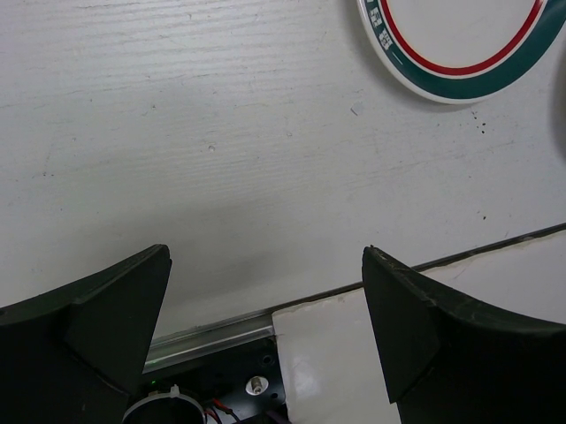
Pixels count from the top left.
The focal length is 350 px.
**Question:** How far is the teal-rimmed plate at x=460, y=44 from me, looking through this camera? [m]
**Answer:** About 0.250 m.

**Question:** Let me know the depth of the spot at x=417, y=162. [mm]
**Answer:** About 275 mm.

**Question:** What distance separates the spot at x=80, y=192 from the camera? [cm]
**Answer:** About 21.5 cm.

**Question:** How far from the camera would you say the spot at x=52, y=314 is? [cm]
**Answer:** About 7.4 cm.

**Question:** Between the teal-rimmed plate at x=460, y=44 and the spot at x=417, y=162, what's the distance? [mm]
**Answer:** About 89 mm.

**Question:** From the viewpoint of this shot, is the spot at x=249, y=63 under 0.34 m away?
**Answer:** Yes.

